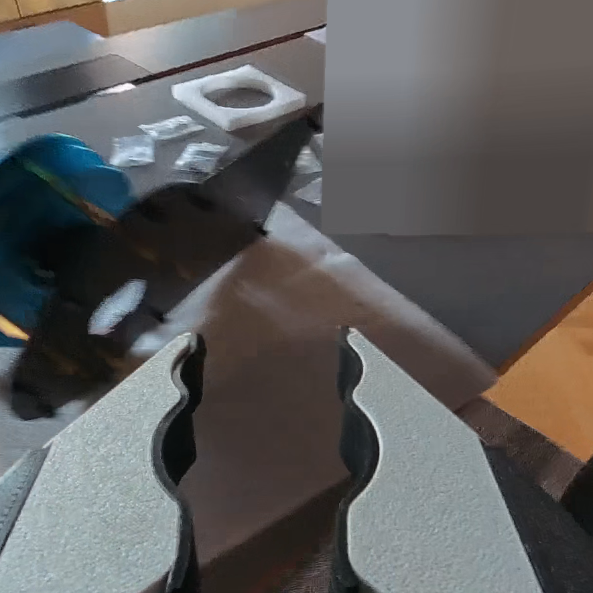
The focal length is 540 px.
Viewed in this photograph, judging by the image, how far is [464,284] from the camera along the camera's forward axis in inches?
18.28

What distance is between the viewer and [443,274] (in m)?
0.47

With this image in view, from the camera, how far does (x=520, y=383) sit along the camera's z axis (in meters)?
1.75

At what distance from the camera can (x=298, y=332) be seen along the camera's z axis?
404mm

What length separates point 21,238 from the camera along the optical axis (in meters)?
0.26

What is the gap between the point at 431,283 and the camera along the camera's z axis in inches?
18.18

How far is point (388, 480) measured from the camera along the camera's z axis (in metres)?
0.08

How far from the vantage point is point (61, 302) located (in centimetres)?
23.9

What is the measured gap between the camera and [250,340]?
39.5cm
